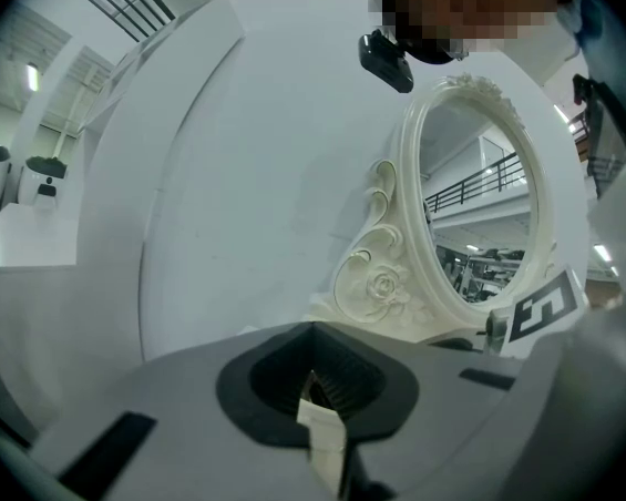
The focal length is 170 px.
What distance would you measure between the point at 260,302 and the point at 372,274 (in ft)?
0.835

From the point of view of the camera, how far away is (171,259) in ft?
1.355

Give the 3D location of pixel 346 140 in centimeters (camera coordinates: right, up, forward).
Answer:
(7.7, 25.0, 33.1)

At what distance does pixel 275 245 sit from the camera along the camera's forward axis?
0.364 metres

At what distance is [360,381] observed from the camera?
6.4cm

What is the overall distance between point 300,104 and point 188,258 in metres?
0.515

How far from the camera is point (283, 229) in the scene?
0.361m

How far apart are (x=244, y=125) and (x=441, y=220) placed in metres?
0.550

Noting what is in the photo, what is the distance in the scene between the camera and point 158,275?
0.423 metres

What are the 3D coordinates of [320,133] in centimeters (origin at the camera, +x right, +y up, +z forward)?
(1.9, 27.4, 34.0)

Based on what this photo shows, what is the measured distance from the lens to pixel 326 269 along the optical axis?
34.9 cm

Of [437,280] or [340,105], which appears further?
[340,105]

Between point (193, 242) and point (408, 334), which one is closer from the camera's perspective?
point (408, 334)

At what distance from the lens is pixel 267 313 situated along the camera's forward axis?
37.0cm

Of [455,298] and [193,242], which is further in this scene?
[193,242]

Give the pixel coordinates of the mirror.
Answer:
[476,215]

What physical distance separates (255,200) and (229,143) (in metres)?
0.198

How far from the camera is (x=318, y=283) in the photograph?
35.2 centimetres
